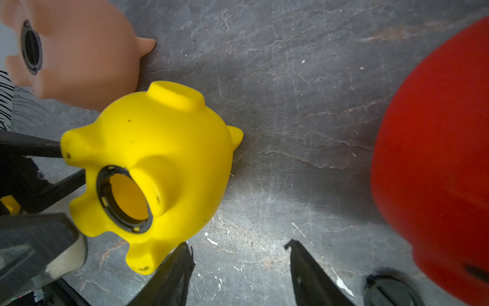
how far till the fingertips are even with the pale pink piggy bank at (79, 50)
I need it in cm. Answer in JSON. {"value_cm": 11.3}
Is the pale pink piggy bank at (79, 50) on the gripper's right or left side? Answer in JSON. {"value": "left"}
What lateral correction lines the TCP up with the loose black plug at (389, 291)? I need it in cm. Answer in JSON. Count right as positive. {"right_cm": 11.1}
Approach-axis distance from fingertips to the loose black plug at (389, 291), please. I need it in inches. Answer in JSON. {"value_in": 0.4}
